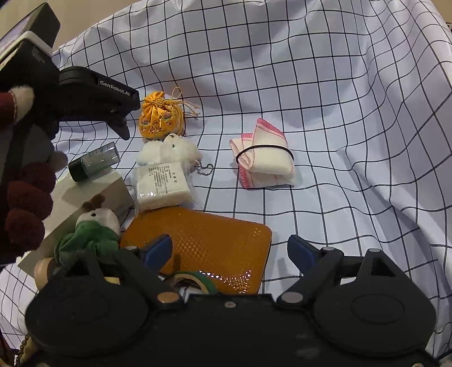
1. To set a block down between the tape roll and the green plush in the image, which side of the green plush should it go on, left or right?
right
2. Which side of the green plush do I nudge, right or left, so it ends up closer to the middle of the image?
left
